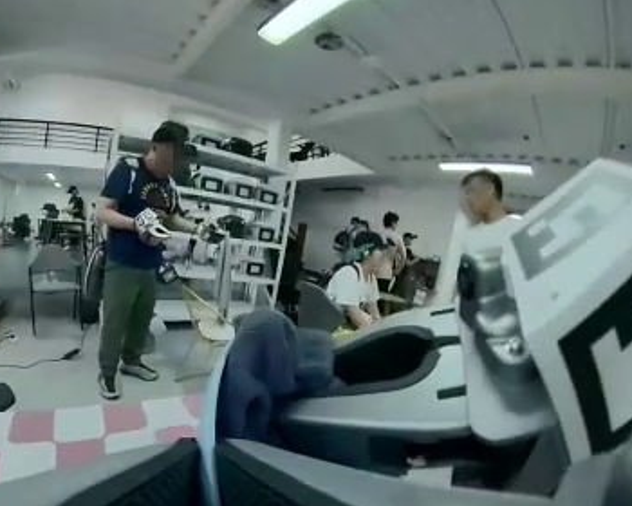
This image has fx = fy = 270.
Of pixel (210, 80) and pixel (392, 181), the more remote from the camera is pixel (392, 181).
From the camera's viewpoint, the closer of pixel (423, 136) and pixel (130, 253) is pixel (130, 253).
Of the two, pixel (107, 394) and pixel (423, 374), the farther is pixel (107, 394).
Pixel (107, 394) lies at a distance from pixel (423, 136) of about 4.79 metres.
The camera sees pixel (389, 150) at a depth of 4.88 metres.
